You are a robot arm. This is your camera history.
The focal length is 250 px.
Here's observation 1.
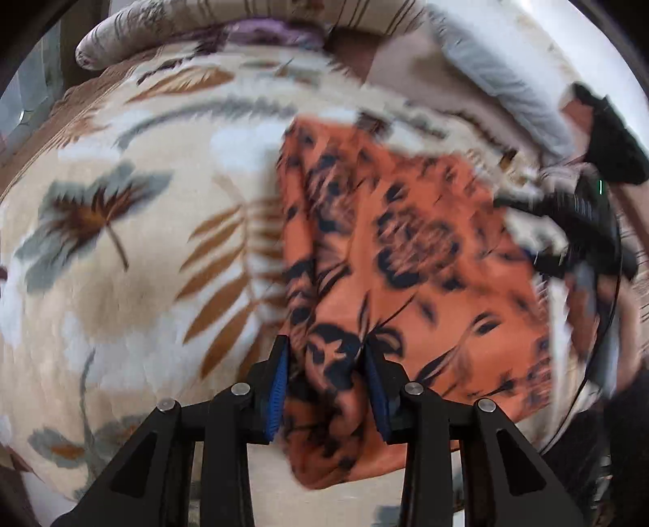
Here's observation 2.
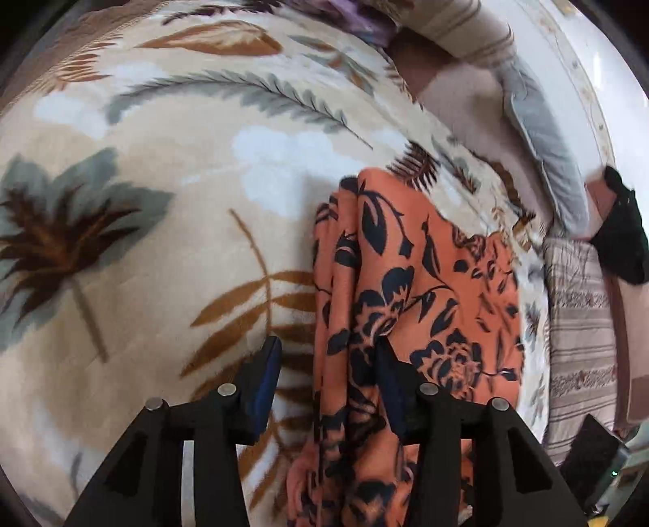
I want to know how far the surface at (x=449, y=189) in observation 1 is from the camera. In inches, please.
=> Roughly 8.1 in.
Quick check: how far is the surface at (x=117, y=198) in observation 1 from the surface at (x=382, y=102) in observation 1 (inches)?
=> Looks like 18.4 in.
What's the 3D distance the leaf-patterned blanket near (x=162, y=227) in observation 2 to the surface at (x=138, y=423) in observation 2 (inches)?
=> Looks like 3.7 in.
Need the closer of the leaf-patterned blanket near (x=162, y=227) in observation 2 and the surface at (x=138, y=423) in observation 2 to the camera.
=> The surface at (x=138, y=423) in observation 2 is nearer.
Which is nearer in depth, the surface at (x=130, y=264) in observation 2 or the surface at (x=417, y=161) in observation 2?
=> The surface at (x=130, y=264) in observation 2 is the nearer one.
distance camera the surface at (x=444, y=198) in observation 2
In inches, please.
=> 11.4 in from the camera.
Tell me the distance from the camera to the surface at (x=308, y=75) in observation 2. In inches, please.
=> Maybe 8.4 in.
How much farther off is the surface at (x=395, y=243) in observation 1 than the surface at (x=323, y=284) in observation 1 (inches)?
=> By about 1.1 in.
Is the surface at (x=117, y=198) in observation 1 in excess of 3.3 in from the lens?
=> Yes.
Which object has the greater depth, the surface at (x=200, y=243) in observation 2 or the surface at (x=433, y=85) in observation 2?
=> The surface at (x=433, y=85) in observation 2 is more distant.
